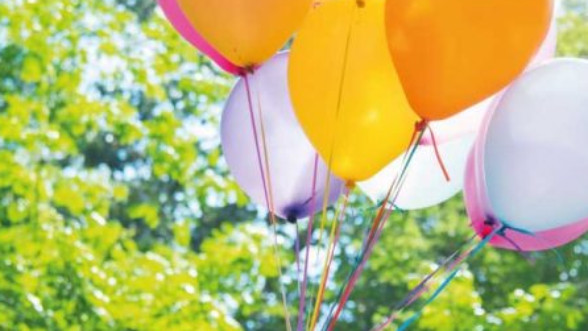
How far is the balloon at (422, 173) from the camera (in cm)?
341.4
